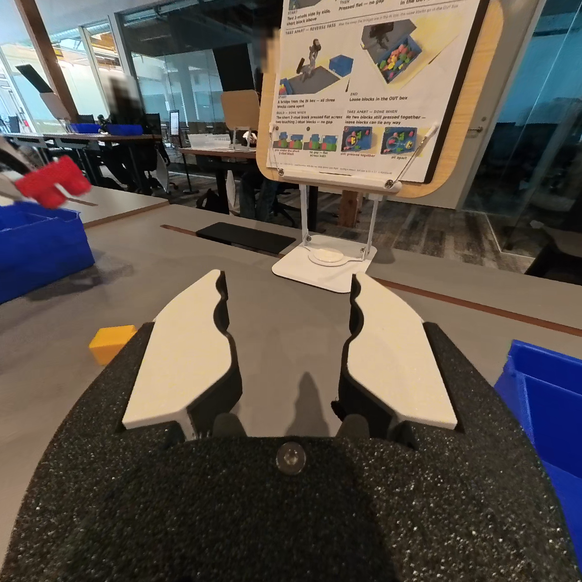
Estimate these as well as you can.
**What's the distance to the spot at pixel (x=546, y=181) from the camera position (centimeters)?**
Roughly 201.9 centimeters.

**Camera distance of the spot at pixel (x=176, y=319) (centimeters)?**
Close to 9.0 centimeters.

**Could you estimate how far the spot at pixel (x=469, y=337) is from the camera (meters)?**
I'd estimate 0.335 meters.

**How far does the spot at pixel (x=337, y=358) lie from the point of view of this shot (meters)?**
It's 0.303 meters away.

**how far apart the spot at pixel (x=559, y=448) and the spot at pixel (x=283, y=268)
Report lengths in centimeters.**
Just about 40.6 centimeters.

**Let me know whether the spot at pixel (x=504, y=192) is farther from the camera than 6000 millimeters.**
No.

